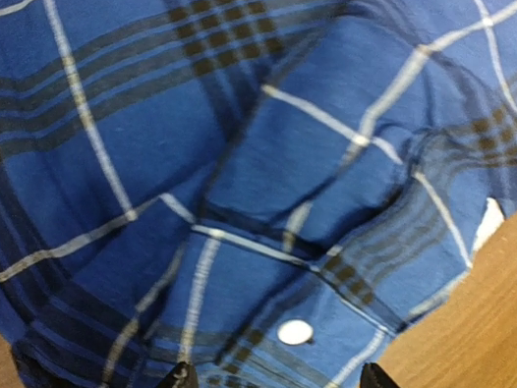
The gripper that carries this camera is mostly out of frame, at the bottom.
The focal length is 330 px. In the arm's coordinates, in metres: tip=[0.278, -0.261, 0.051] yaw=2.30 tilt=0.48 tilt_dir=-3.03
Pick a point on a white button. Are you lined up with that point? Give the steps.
White button: at (296, 332)
Spot straight below the gripper: (259, 347)
Error right in the picture ≈ 0.015 m
Error up in the picture ≈ 0.005 m
Picture right, in the arm's axes = (cos(yaw), sin(yaw)) = (cos(2.30), sin(2.30)) = (-0.666, 0.746)
Picture up, in the arm's axes = (-sin(yaw), cos(yaw)) = (-0.746, -0.666)
Move = error right × picture right + error up × picture up = 0.015 × (-0.666, 0.746) + 0.005 × (-0.746, -0.666) = (-0.014, 0.008) m
New position = tip + move = (0.278, -0.261) + (-0.014, 0.008) = (0.264, -0.253) m
Length of the move = √((-0.014)² + 0.008²) = 0.016 m
Lined up (within 0.02 m)? 0.016 < 0.02, so yes
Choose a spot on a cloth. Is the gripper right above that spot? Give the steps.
Cloth: at (208, 155)
Spot straight below the gripper: (259, 347)
Error right in the picture ≈ -0.017 m
Error up in the picture ≈ 0.071 m
Picture right, in the arm's axes = (cos(yaw), sin(yaw)) = (cos(2.30), sin(2.30)) = (-0.666, 0.746)
Picture up, in the arm's axes = (-sin(yaw), cos(yaw)) = (-0.746, -0.666)
Move = error right × picture right + error up × picture up = -0.017 × (-0.666, 0.746) + 0.071 × (-0.746, -0.666) = (-0.042, -0.060) m
New position = tip + move = (0.278, -0.261) + (-0.042, -0.060) = (0.236, -0.321) m
Length of the move = √((-0.042)² + (-0.060)²) = 0.073 m
Lined up (within 0.02 m)? 0.073 ≥ 0.02, so no
